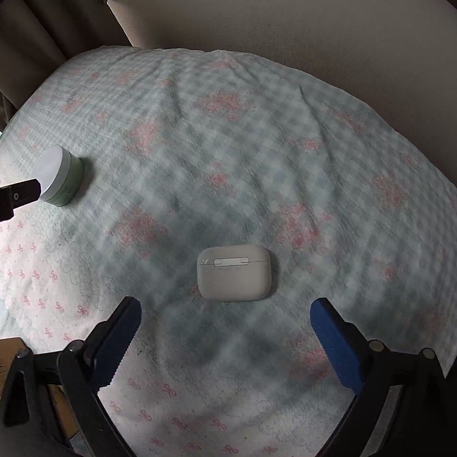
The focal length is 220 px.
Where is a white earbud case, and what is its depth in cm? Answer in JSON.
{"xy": [230, 273], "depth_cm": 16.1}
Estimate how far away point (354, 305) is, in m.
0.155
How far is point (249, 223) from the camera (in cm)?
18.2
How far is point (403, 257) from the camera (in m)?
0.157
